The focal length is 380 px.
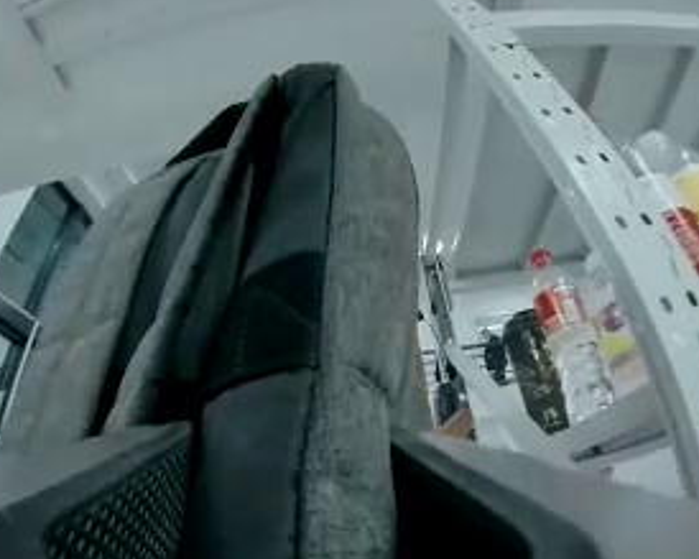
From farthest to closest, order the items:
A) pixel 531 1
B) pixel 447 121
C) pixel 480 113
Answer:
pixel 531 1
pixel 447 121
pixel 480 113

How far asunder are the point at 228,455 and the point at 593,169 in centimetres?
27.7

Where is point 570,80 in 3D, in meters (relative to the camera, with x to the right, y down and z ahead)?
(0.312, -0.261, 0.462)

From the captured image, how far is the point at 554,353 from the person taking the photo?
45.8 cm

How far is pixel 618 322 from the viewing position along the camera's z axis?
305 millimetres

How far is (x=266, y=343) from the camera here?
107mm

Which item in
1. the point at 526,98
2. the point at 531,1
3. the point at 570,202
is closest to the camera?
the point at 570,202

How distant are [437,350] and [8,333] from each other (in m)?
4.360

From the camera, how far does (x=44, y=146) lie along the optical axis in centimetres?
133.6

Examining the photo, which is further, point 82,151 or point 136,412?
point 82,151

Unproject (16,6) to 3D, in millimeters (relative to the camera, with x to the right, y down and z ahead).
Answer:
(-1263, -1031, 924)

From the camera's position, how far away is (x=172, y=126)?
52.23 inches

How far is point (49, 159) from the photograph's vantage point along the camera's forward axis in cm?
137.3

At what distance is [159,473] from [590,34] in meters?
0.566

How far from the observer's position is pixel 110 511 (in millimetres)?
69

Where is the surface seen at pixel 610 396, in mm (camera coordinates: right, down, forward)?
(237, 110, 323)

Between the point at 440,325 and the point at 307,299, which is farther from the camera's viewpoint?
the point at 440,325

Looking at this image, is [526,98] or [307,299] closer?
[307,299]

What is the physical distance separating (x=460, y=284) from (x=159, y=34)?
4.526ft

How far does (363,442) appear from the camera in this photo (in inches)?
3.93

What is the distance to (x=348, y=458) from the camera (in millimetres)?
95

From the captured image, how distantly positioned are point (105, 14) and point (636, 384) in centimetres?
174.7

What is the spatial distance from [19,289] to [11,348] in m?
0.644
